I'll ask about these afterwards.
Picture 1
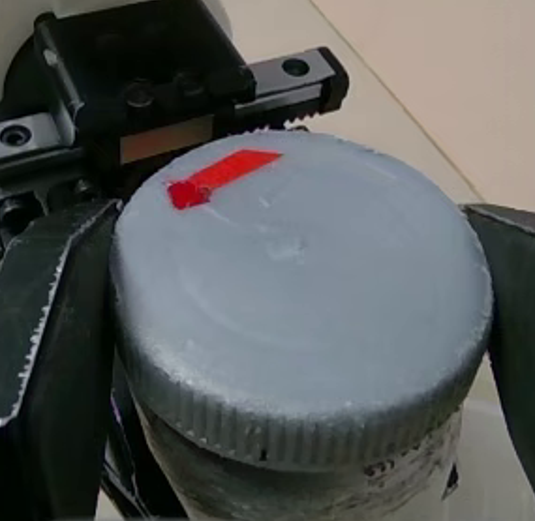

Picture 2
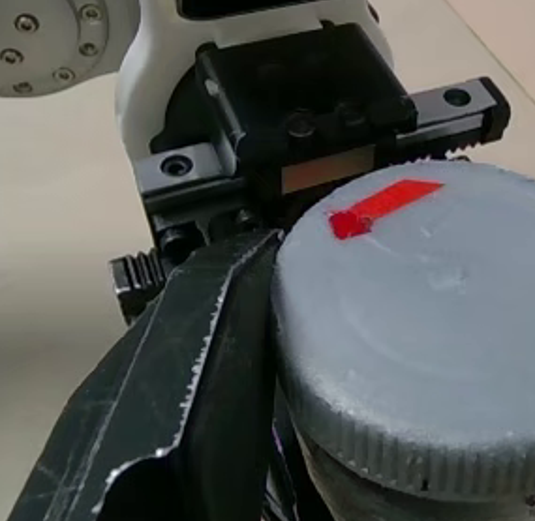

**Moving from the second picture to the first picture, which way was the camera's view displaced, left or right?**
right

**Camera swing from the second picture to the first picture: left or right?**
right

